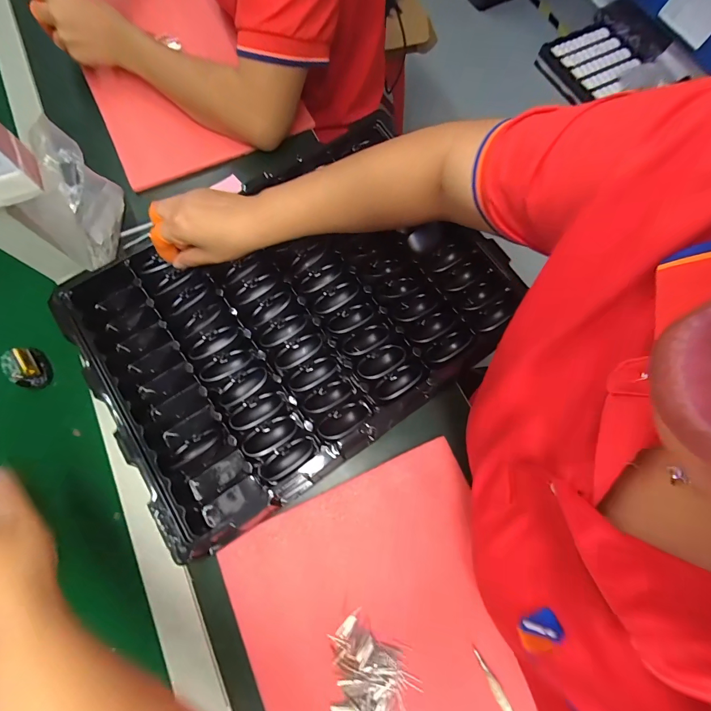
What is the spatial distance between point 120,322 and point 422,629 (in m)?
0.482

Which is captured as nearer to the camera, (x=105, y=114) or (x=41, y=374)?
(x=41, y=374)

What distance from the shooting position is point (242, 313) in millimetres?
401

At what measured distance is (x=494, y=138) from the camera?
0.275 metres

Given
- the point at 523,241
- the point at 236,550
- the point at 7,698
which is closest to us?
the point at 7,698

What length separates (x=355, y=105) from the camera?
625 millimetres

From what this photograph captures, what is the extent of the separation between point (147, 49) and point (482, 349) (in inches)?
22.92

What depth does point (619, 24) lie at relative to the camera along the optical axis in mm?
1582

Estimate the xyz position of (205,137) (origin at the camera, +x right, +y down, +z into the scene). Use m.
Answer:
(-0.219, -0.317, 0.504)

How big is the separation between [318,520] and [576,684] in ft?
0.801

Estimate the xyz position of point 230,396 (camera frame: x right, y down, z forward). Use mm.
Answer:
(-138, 45, 378)

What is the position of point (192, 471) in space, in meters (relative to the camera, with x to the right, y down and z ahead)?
(-0.176, 0.125, 0.371)

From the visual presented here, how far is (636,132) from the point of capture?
195 millimetres

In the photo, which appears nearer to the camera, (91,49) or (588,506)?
(588,506)

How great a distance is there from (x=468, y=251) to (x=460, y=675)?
445 mm

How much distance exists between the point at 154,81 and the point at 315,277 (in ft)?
1.198

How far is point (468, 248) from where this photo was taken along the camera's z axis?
0.430m

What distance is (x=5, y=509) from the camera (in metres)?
0.254

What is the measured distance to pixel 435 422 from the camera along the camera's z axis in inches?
15.74

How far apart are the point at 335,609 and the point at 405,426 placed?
7.64 inches

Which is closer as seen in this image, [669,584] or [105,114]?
[669,584]

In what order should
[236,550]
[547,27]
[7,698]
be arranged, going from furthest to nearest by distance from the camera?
[547,27] > [236,550] > [7,698]

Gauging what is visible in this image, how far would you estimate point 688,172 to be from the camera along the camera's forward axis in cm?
17.1
